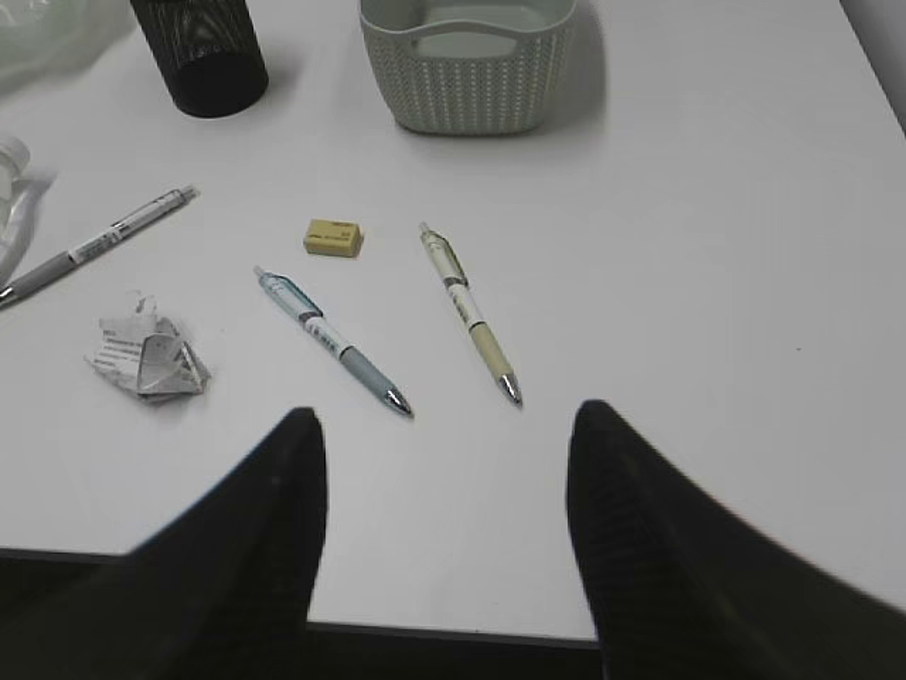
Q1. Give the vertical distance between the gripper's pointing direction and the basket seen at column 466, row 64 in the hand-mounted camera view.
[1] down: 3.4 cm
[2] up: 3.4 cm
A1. 2

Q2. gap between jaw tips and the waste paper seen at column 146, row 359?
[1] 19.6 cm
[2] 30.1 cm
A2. 2

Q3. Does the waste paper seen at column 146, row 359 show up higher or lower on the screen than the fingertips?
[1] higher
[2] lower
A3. 1

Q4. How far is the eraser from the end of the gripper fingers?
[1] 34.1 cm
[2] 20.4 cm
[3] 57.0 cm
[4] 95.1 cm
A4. 1

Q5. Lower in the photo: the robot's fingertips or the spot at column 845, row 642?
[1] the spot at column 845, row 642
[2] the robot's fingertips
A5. 1

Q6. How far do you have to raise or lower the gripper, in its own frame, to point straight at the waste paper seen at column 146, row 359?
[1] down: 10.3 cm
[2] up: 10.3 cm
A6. 1

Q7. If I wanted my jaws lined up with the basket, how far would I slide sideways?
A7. Right: 1.8 cm

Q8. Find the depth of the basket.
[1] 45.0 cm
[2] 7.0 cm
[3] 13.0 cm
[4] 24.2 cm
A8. 1

